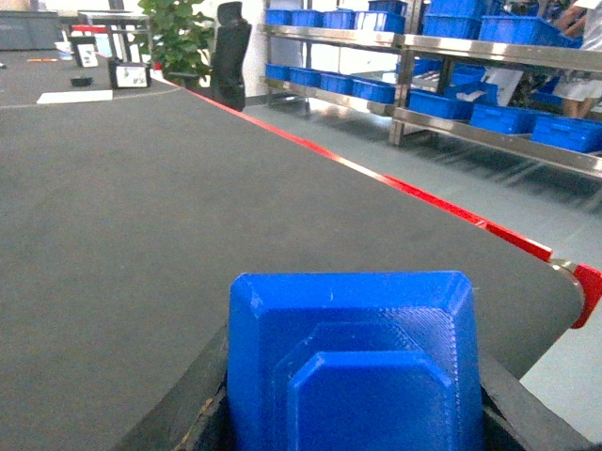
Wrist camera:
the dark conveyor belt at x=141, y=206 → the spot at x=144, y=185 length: 84 millimetres
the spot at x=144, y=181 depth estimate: 697 millimetres
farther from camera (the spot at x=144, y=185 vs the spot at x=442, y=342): the spot at x=144, y=185
